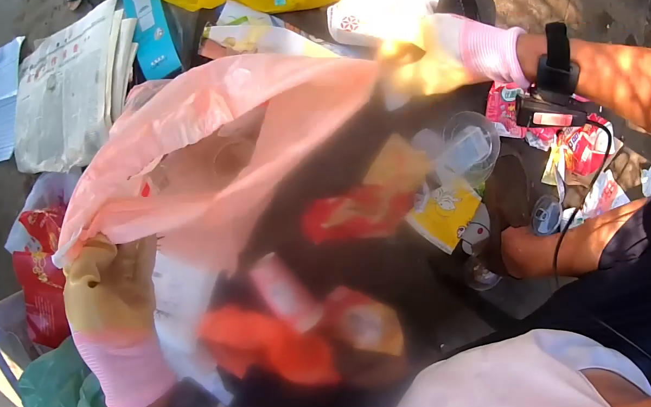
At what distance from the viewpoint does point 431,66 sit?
275 millimetres

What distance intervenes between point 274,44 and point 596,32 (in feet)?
2.342

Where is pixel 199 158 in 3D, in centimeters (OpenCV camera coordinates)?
(-18.7, -6.3, 46.4)

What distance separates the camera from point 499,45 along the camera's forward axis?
229 mm

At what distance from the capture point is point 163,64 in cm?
44.6

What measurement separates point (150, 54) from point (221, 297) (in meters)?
0.410

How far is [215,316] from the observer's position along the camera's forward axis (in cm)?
53.8

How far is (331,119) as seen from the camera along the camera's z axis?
0.315m

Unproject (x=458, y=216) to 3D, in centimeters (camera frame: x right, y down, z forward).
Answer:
(24.5, 2.5, 58.1)

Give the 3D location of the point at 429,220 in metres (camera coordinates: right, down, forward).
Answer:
(0.185, 0.030, 0.574)

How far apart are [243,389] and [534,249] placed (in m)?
0.526

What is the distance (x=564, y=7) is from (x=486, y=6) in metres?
0.213

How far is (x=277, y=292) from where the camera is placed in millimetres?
548

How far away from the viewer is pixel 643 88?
0.157 m

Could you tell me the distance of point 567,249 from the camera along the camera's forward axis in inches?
15.20

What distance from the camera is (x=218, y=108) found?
0.916ft
